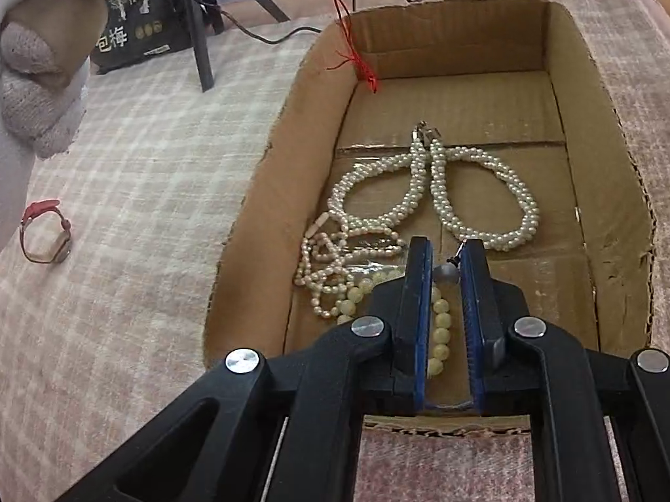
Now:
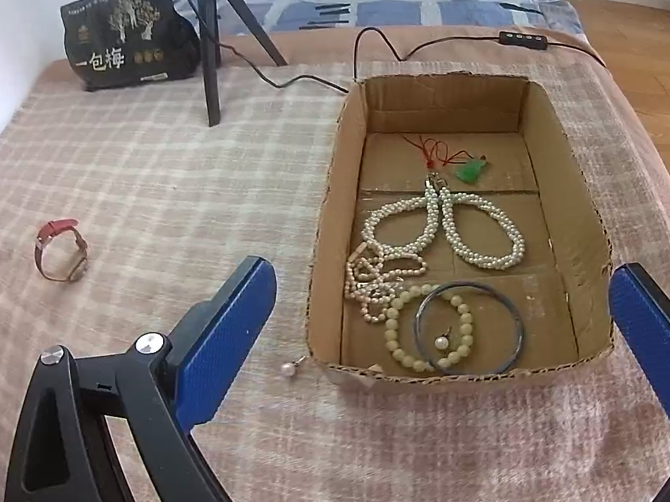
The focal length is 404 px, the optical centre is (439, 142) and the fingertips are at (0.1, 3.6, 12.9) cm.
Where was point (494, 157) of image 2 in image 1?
[510, 101]
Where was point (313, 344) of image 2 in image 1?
[212, 337]
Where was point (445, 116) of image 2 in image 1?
[448, 54]
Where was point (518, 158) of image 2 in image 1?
[541, 101]
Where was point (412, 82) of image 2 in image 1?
[402, 14]
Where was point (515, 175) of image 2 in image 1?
[535, 123]
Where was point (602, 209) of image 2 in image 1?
[649, 164]
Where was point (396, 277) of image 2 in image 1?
[362, 258]
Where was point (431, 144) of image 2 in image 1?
[432, 89]
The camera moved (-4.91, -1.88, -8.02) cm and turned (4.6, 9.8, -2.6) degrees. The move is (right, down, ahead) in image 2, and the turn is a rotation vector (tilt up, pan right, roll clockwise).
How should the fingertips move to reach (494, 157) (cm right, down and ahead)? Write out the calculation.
Same point in image 1: (510, 101)
Lens distortion: small
Without the rotation = (510, 101) rotated by (-4.6, -9.8, 2.6) degrees = (441, 136)
Shift in x = 441 - 494 = -53 px
Pixels from centre = 441 - 439 = 2 px
Depth = (focal length * move right - pixels from centre * move ahead) / shift = (404 * (-4.91) - 2 * (-8.02)) / (-53) = (-1983.64 - (-16.04)) / (-53) = -1967.6 / (-53) = 37.1 cm
Right of the camera = (x - centre x) * depth / focal length = (494 - 439) * 37.1 / 404 = 5.1 cm
Down from the camera = (y - centre y) * depth / focal length = (157 - 142) * 37.1 / 404 = 1.4 cm
From the fingertips = (right, down, depth) - fingertips = (5.1, 1.4, 37.1) - (0.1, 3.6, 12.9) = (5.0, -2.2, 24.2) cm
Would closing now pinch that exact spot? no
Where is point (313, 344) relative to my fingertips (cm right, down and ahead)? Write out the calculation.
Same point in image 1: (212, 337)
Lens distortion: too large to triangulate
Depth ≈ 18.6 cm
Right of the camera ≈ -6.6 cm
Down from the camera ≈ 10.6 cm
From the fingertips = (right, down, depth) - fingertips = (-6.6, 10.6, 18.6) - (0.1, 3.6, 12.9) = (-6.7, 7.0, 5.7) cm
Would closing now pinch that exact spot? no
